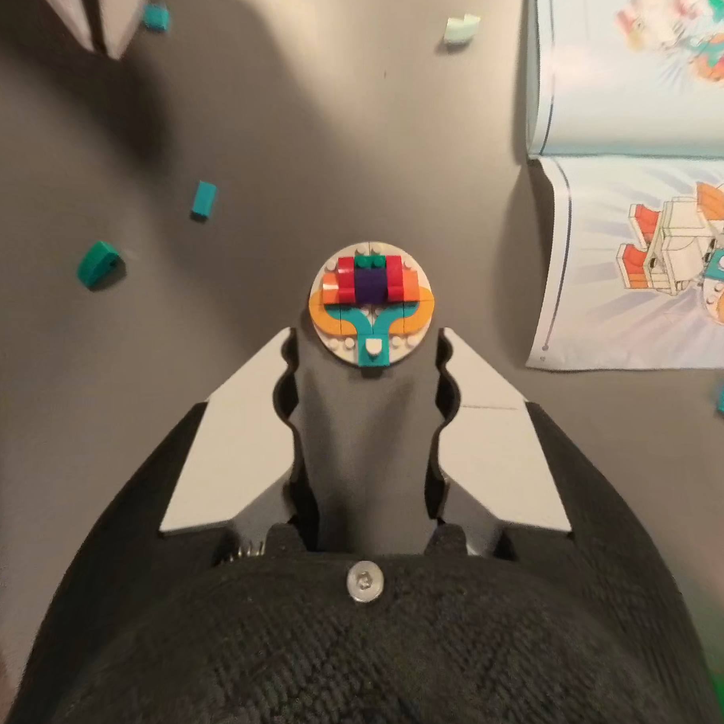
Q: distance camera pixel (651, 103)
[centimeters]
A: 15.7 cm.
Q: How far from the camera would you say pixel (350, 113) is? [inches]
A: 6.7 in.
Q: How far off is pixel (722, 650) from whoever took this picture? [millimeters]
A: 167 mm.
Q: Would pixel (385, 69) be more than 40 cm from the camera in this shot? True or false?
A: False.
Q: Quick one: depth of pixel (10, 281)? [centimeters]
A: 17.3 cm.
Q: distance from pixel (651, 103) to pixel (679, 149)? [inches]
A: 1.1 in.
